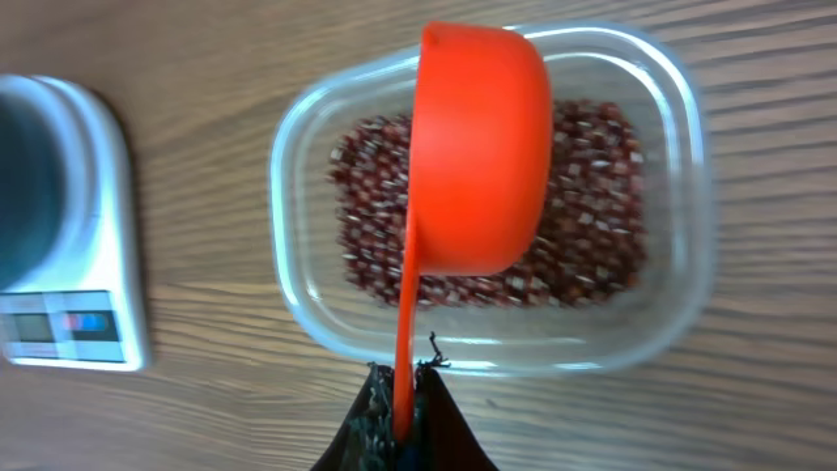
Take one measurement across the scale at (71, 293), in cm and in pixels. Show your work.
Physical size: about 21.5 cm
Edges: (74, 84), (74, 366)
Size in pixels = 366 - 84 = 282 px
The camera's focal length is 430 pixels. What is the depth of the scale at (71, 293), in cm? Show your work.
Distance = focal length * physical size / size in pixels = 430 * 21.5 / 282 = 32.8 cm
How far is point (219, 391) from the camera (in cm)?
29.4
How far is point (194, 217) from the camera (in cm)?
29.6
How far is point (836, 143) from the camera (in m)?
0.167
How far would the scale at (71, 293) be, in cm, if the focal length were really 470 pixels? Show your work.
Distance = focal length * physical size / size in pixels = 470 * 21.5 / 282 = 35.8 cm
